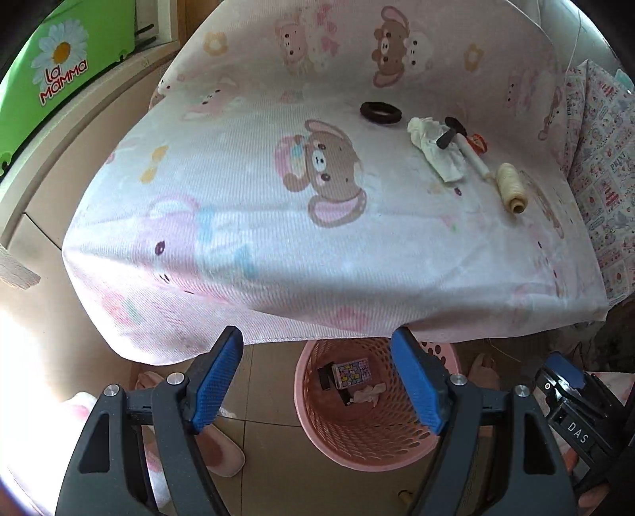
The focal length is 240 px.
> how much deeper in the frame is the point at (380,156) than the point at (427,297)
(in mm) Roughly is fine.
Roughly 42 millimeters.
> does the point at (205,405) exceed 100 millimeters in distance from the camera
No.
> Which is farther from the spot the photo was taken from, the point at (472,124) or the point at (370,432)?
The point at (370,432).
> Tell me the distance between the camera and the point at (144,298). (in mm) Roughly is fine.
Roughly 117 millimeters.
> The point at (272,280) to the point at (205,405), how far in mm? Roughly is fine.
Roughly 56 millimeters.
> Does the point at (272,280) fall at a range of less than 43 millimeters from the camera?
No.
